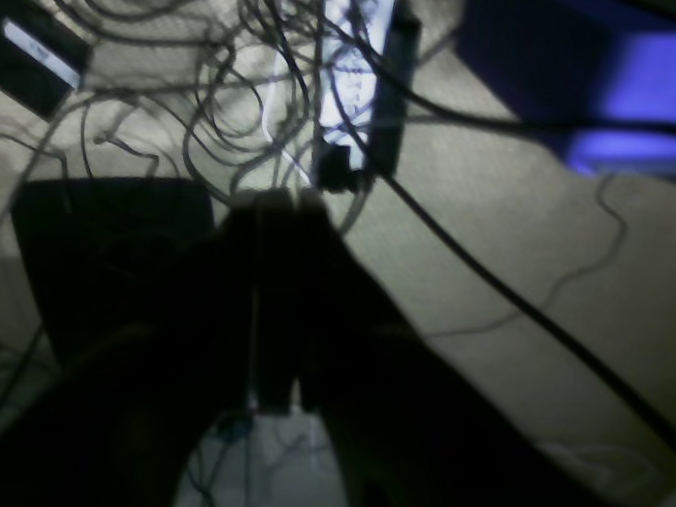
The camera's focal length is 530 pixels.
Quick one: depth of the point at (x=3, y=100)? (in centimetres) 52.9 centimetres
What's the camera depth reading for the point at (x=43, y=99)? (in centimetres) 53.4 centimetres
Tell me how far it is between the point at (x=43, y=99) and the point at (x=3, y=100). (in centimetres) 4.3 centimetres
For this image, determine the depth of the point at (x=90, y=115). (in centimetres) 54.9 centimetres
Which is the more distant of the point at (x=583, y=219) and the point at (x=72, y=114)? the point at (x=583, y=219)
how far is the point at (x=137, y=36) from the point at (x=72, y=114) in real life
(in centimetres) 11.6 centimetres
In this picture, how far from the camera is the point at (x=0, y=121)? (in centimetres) 54.1 centimetres
